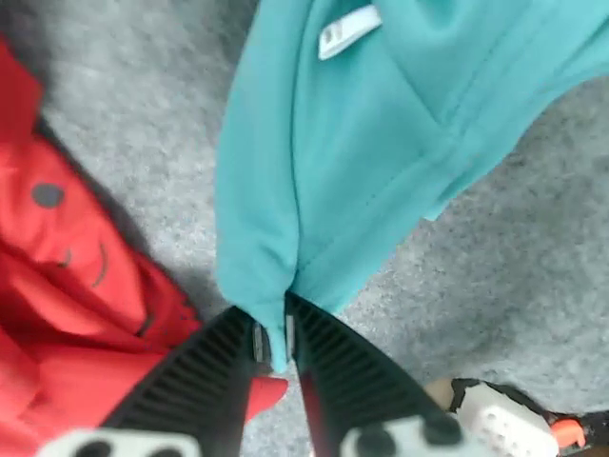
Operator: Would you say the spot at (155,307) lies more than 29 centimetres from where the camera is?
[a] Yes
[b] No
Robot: b
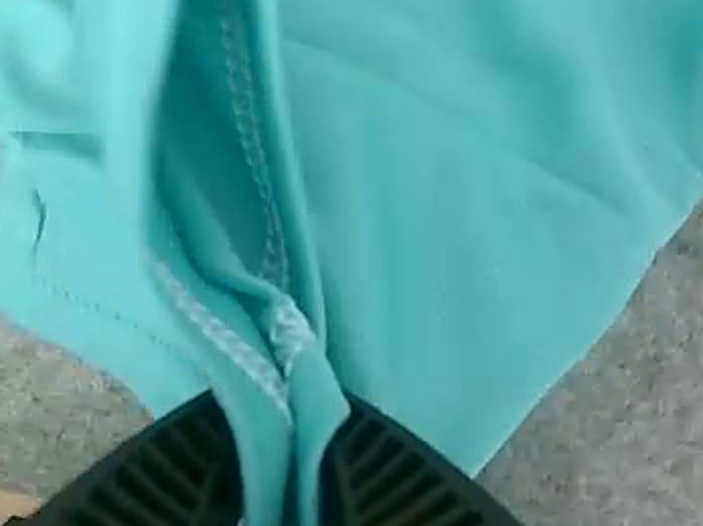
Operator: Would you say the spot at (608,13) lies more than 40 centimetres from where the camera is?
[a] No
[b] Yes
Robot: a
